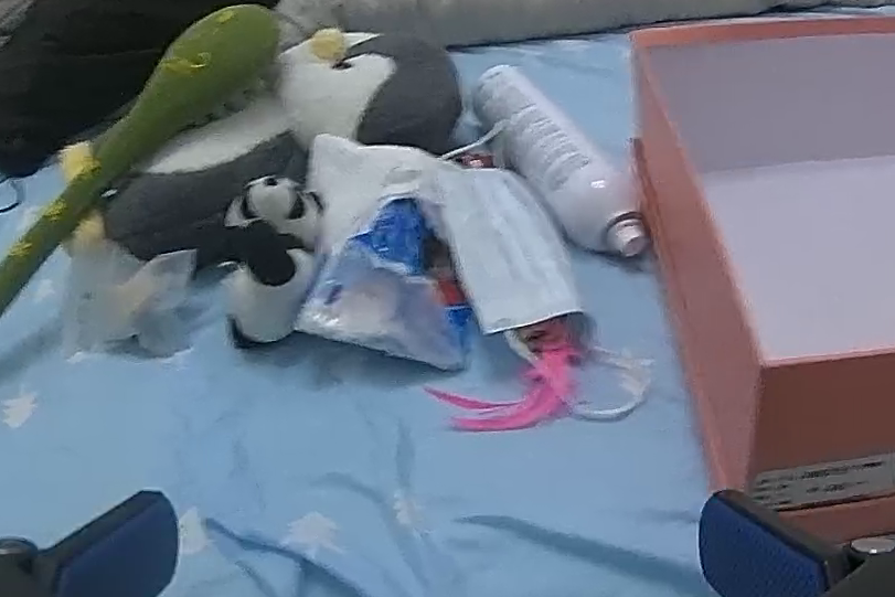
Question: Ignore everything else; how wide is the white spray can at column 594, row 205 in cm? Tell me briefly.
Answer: Width-wise, the white spray can at column 594, row 205 comes in at 5.2cm.

